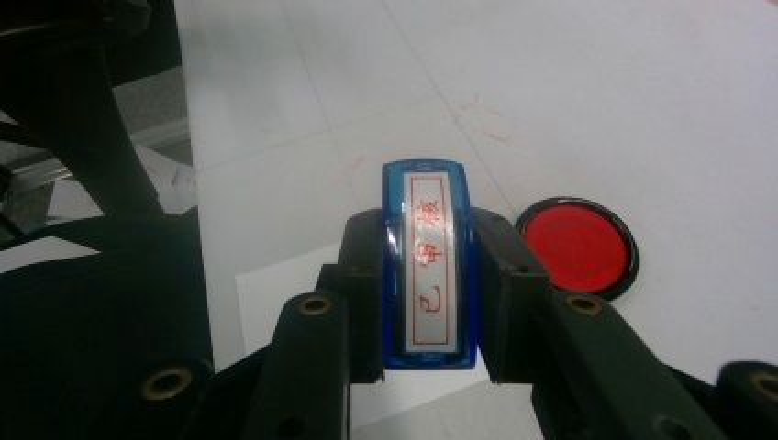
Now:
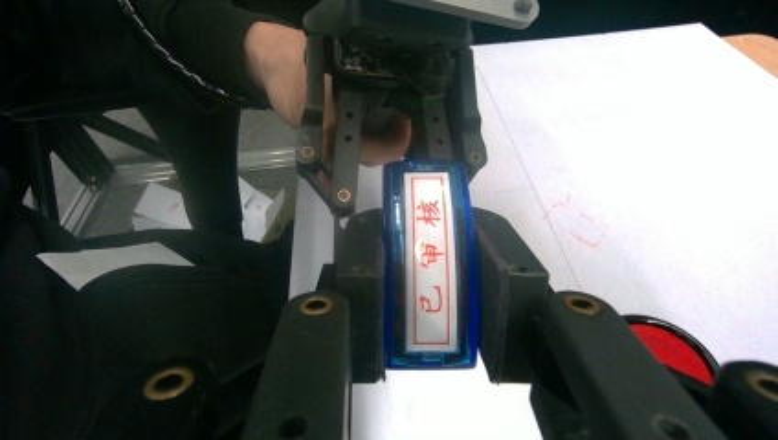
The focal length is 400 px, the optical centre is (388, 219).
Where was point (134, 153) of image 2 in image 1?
[27, 151]
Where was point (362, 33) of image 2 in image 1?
out of view
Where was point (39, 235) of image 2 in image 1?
out of view
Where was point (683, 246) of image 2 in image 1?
[590, 122]
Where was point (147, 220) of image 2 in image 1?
[67, 221]
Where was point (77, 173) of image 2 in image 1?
out of view
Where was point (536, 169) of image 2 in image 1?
[441, 74]
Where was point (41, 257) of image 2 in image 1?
out of view
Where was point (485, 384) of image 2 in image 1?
hidden
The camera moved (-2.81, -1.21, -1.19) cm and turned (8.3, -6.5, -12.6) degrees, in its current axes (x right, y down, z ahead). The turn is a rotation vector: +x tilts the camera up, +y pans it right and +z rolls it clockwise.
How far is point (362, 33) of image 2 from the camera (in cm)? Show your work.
In image 1: out of view, so can't triangulate
Estimated depth ≈ 15.9 cm
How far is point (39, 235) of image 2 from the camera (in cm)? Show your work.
In image 1: out of view, so can't triangulate
Estimated depth ≈ 27.8 cm
